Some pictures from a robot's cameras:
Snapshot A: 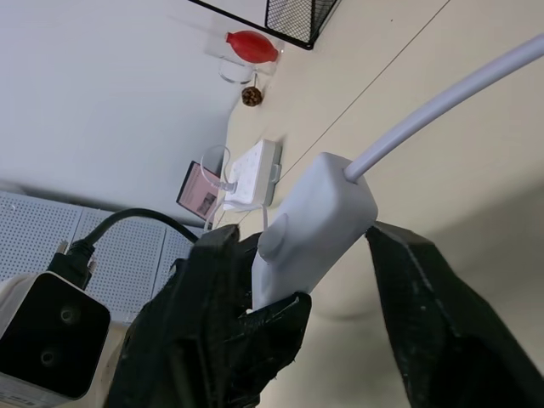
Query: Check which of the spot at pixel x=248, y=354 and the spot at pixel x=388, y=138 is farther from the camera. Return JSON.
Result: {"answer": "spot at pixel x=248, y=354"}
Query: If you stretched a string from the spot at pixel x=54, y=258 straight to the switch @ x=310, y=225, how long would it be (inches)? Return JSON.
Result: {"answer_in": 5.6}
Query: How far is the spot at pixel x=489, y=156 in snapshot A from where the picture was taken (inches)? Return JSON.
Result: {"answer_in": 6.4}
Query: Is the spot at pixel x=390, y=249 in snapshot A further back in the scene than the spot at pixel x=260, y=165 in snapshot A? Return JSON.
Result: {"answer": false}
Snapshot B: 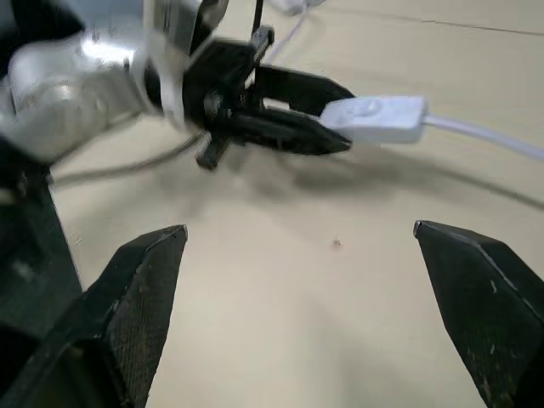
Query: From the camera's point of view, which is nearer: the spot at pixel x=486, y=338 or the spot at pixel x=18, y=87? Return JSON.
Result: {"answer": "spot at pixel x=486, y=338"}
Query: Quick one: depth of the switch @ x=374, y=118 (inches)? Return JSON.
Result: {"answer_in": 7.5}
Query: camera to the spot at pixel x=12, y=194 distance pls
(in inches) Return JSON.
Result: {"answer_in": 9.5}
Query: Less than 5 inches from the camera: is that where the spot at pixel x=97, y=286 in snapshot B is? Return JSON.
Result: {"answer": true}
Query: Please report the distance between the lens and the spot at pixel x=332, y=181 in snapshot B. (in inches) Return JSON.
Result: {"answer_in": 9.7}
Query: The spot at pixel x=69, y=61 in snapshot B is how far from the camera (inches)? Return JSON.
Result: {"answer_in": 8.9}
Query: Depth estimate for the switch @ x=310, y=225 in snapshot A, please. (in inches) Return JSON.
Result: {"answer_in": 3.5}
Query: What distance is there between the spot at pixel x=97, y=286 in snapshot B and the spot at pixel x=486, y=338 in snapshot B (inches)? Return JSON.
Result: {"answer_in": 3.1}
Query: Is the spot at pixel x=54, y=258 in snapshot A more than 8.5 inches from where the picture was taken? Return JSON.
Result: {"answer": false}
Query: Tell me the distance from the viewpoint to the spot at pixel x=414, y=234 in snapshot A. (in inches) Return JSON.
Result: {"answer_in": 3.3}
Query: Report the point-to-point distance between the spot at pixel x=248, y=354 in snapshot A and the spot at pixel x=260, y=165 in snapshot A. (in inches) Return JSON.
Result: {"answer_in": 13.5}
